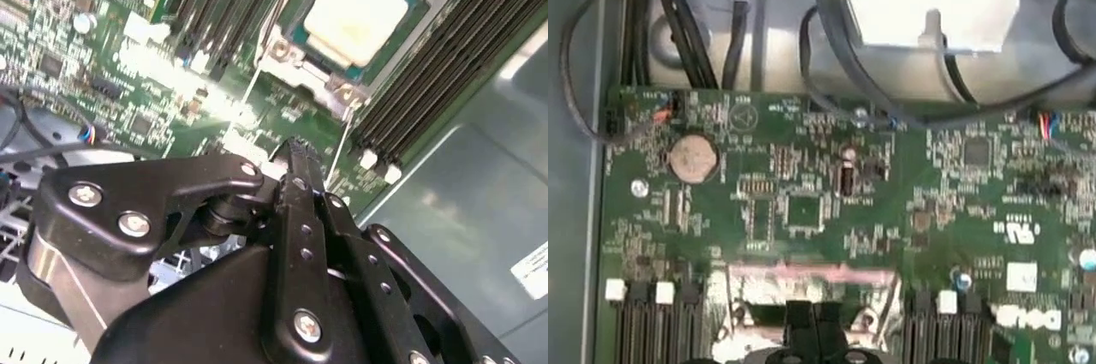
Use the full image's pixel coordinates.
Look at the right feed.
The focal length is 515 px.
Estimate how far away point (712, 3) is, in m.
0.242
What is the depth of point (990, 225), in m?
0.222
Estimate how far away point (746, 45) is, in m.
0.240
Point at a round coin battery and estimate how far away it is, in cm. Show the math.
Location: (691, 153)
Opposite edges: (675, 141), (709, 175)
Span in pixels = √((709 - 675)² + (175 - 141)²) = 48 px
True span ≈ 2.0 cm
Distance from the camera = focal length × true span / span in pixels = 515 × 2.0 / 48 = 21.5 cm
